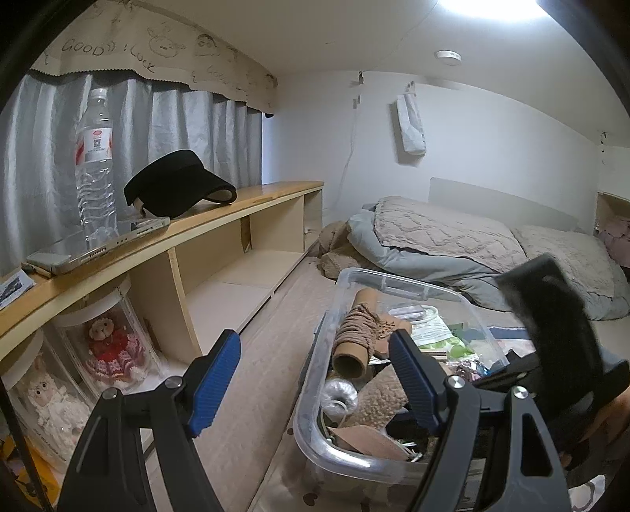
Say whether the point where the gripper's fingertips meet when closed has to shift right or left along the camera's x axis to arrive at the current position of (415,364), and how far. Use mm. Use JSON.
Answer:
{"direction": "right", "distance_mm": 39}

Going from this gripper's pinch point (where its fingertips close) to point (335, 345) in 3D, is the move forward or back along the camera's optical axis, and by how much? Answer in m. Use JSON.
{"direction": "forward", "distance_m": 0.159}

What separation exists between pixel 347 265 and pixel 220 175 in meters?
0.613

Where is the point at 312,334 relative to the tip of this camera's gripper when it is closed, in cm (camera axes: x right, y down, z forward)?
(0.1, 12.3, 44.4)

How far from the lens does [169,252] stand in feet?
1.032

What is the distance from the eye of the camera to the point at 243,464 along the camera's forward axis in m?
0.261

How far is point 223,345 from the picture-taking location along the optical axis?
0.103m

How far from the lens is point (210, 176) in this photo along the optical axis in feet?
1.293

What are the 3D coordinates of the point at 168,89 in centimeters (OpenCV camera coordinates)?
(-43.9, -55.0, 48.4)

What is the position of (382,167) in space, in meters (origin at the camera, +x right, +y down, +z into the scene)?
(0.353, -0.518, 1.111)

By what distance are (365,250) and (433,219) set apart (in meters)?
0.334

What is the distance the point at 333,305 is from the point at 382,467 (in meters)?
0.229

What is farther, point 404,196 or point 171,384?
point 404,196

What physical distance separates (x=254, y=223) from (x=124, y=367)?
2.670 ft

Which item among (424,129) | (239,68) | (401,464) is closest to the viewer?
(401,464)

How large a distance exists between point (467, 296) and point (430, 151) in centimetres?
73.9

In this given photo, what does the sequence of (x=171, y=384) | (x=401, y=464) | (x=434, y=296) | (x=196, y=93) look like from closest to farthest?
(x=171, y=384), (x=401, y=464), (x=434, y=296), (x=196, y=93)

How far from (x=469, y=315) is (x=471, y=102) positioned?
3.887 feet

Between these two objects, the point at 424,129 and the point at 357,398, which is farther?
the point at 424,129

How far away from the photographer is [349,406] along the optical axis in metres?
0.223

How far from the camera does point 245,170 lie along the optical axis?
0.995 meters

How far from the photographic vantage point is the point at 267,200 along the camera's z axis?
623 millimetres

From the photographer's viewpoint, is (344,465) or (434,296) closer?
(344,465)

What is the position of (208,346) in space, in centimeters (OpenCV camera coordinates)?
(-22.5, 16.6, 47.3)

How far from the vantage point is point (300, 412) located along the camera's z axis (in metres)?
0.164

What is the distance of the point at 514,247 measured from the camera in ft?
2.332

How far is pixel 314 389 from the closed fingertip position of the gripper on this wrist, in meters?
0.087
